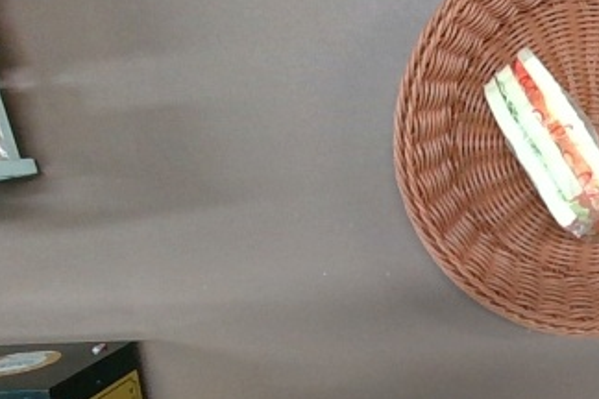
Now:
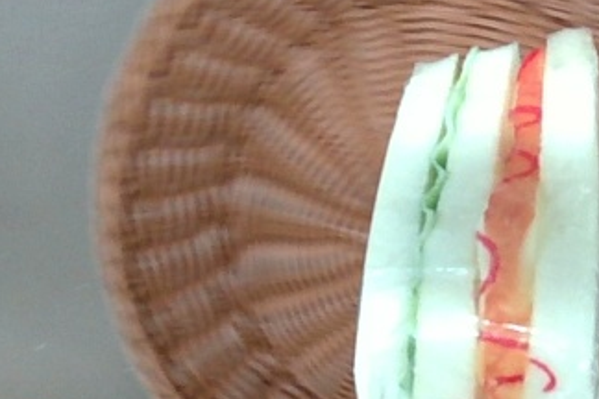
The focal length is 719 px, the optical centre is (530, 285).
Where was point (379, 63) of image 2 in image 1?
[535, 41]
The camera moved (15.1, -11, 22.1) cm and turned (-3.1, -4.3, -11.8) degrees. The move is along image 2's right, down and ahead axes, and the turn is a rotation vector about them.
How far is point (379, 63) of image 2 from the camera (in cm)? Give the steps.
Same point in image 1: (535, 41)
Lens distortion: small
With the camera's turn undone = (535, 41) rotated by (3.1, 4.3, 11.8) degrees = (645, 7)
Parallax in x = 645 - 379 = 266 px
Pixels from centre = 645 - 530 = 115 px
Depth = (focal length * move right - pixels from centre * move ahead) / parallax = (719 * 15.1 - 115 * 22.1) / 266 = (10856.9 - 2541.5) / 266 = 8315.4 / 266 = 31.3 cm
